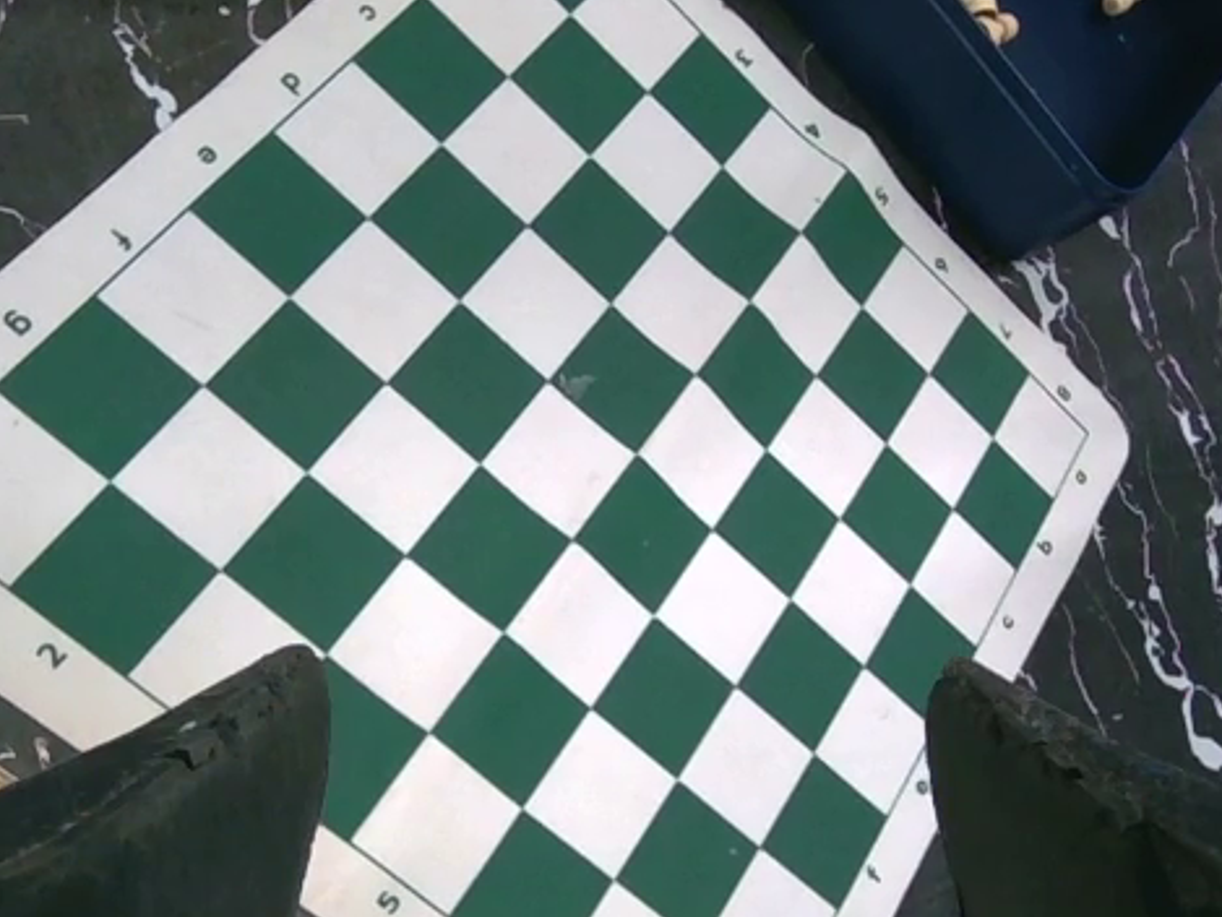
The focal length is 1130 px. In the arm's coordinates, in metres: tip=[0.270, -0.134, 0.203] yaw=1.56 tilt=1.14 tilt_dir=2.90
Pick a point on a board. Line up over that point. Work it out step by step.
Board: pixel (504, 381)
Spot straight below the gripper: (335, 729)
Gap right in the picture: about 0.045 m
Gap up in the picture: about 0.108 m
Picture right, in the arm's axes = (cos(yaw), sin(yaw)) = (cos(1.56), sin(1.56)) = (0.011, 1.000)
Picture up, in the arm's axes = (-sin(yaw), cos(yaw)) = (-1.000, 0.011)
Move = gap right * picture right + gap up * picture up = 0.045 * (0.011, 1.000) + 0.108 * (-1.000, 0.011) = (-0.108, 0.046) m
Goal = tip + move = (0.270, -0.134) + (-0.108, 0.046) = (0.162, -0.088) m
Distance to move = sqrt((-0.108)^2 + 0.046^2) = 0.117 m
Lined up before the move (within 0.02 m)? 0.117 >= 0.02, so no
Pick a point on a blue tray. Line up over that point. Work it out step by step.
Blue tray: pixel (1033, 121)
Spot straight below the gripper: (335, 729)
Gap right in the picture: about 0.222 m
Gap up in the picture: about 0.217 m
Picture right, in the arm's axes = (cos(yaw), sin(yaw)) = (cos(1.56), sin(1.56)) = (0.011, 1.000)
Picture up, in the arm's axes = (-sin(yaw), cos(yaw)) = (-1.000, 0.011)
Move = gap right * picture right + gap up * picture up = 0.222 * (0.011, 1.000) + 0.217 * (-1.000, 0.011) = (-0.215, 0.224) m
Goal = tip + move = (0.270, -0.134) + (-0.215, 0.224) = (0.055, 0.090) m
Distance to move = sqrt((-0.215)^2 + 0.224^2) = 0.310 m
Lined up before the move (within 0.02 m)? 0.310 >= 0.02, so no
